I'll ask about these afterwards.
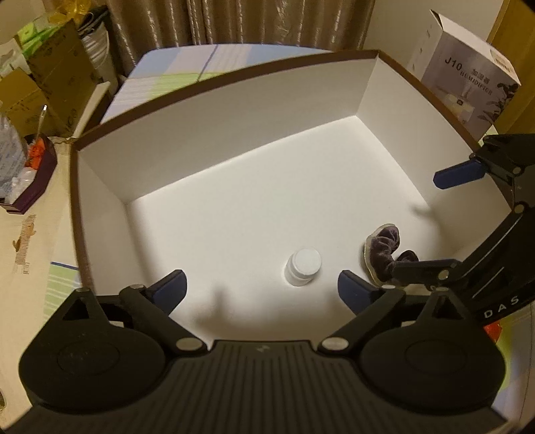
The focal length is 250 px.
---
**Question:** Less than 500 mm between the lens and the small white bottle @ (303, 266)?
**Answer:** yes

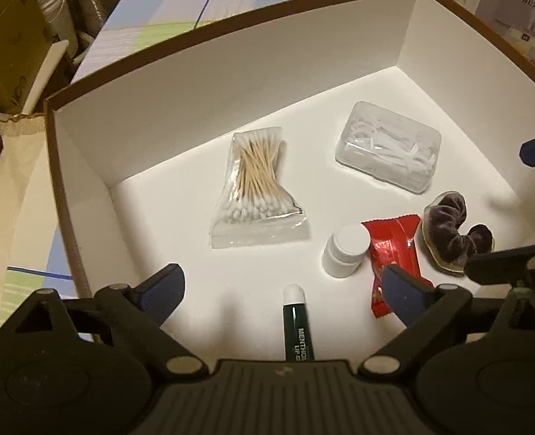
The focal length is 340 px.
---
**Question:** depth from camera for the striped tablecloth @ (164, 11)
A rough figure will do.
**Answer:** about 420 mm

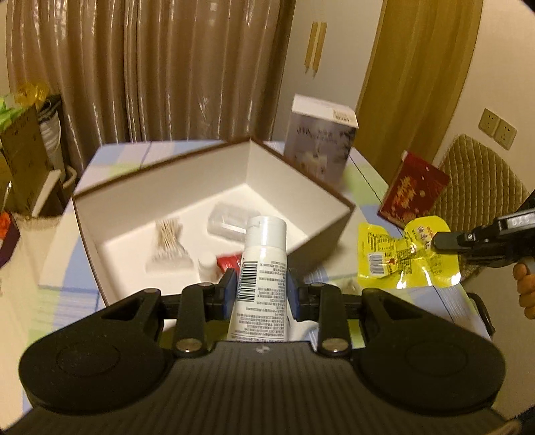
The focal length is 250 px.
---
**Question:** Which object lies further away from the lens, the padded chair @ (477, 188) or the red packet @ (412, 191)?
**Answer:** the padded chair

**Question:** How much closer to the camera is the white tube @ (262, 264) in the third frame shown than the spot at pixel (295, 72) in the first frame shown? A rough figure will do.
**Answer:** 92 mm

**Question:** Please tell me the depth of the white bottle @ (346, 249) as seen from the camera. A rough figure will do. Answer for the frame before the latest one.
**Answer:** about 216 mm

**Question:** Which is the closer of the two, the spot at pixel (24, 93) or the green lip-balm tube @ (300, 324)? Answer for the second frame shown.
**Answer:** the green lip-balm tube @ (300, 324)

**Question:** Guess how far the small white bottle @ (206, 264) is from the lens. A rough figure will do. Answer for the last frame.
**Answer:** about 331 mm

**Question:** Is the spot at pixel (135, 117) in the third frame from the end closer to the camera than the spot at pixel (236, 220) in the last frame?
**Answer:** yes

